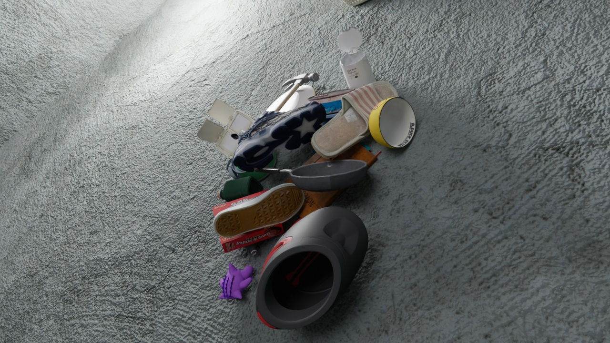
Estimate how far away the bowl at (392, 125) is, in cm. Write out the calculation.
Edge pixels: (392, 97), (392, 148)
Actual size across the view ≈ 12.0 cm
Size in pixels = 148 - 97 = 51 px
Focal length ≈ 440 px
Distance = focal length * actual size / size in pixels = 440 * 12.0 / 51 = 103.5 cm
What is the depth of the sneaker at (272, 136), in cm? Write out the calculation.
Edge pixels: (231, 159), (324, 106)
Actual size across the view ≈ 27.1 cm
Size in pixels = sqrt((324 - 231)^2 + (159 - 106)^2) = 107 px
Distance = focal length * actual size / size in pixels = 440 * 27.1 / 107 = 111.4 cm
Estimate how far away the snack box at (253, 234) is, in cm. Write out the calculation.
Edge pixels: (221, 245), (282, 224)
Actual size across the view ≈ 16.4 cm
Size in pixels = sqrt((282 - 221)^2 + (245 - 224)^2) = 65 px
Distance = focal length * actual size / size in pixels = 440 * 16.4 / 65 = 111.0 cm
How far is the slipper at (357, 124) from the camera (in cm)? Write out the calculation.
Edge pixels: (382, 80), (323, 157)
Actual size across the view ≈ 23.7 cm
Size in pixels = sqrt((382 - 323)^2 + (157 - 80)^2) = 97 px
Distance = focal length * actual size / size in pixels = 440 * 23.7 / 97 = 107.5 cm
